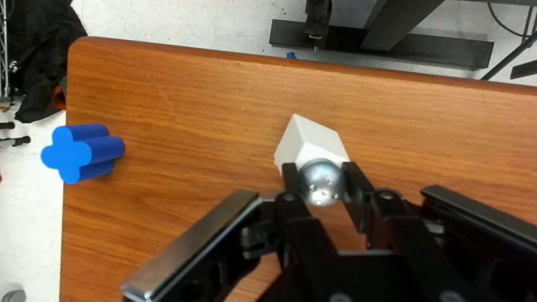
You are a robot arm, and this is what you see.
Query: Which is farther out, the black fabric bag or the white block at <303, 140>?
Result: black fabric bag
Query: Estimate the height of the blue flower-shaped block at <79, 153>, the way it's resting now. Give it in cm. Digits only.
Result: 4.1
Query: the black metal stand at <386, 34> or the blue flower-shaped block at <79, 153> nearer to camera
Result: blue flower-shaped block
